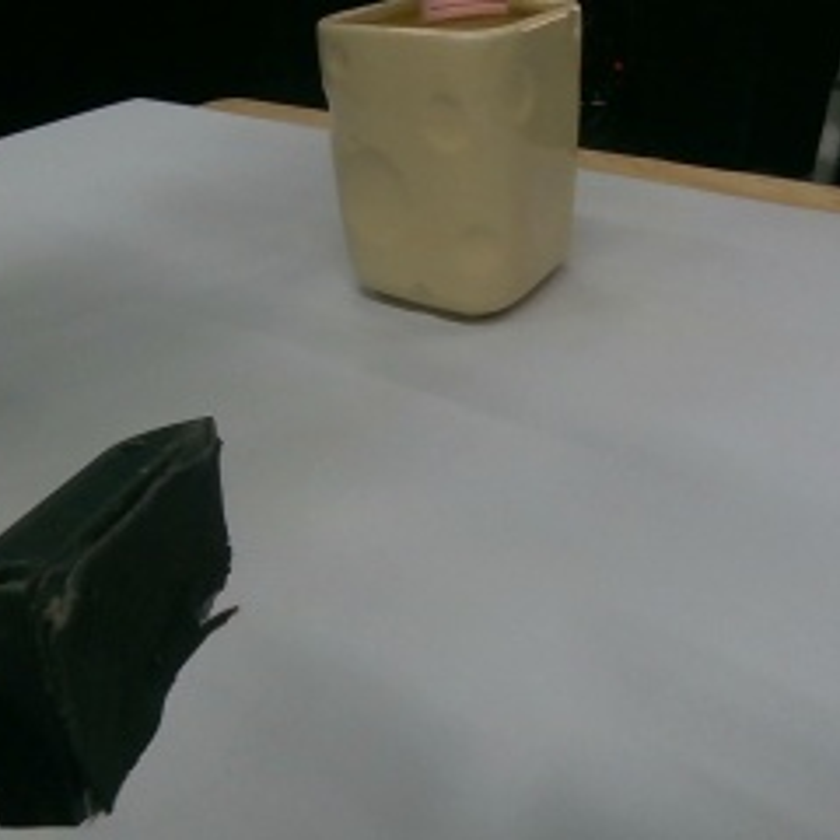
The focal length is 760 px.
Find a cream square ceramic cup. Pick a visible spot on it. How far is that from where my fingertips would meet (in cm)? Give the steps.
Where the fingertips would meet: at (528, 463), depth ≈ 11.2 cm
Cream square ceramic cup: at (456, 148), depth ≈ 27.0 cm
Ahead = object depth - fingertip depth = 27.0 - 11.2 = 15.8 cm
Right of the fingertips ≈ -1.3 cm
Down from the fingertips ≈ -10.2 cm
Distance = sqrt(ahead^2 + right^2 + down^2) = sqrt(15.8^2 + (-1.3)^2 + (-10.2)^2) = 18.9 cm
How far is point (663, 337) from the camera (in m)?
0.30
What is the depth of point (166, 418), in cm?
27.2
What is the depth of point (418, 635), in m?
0.19
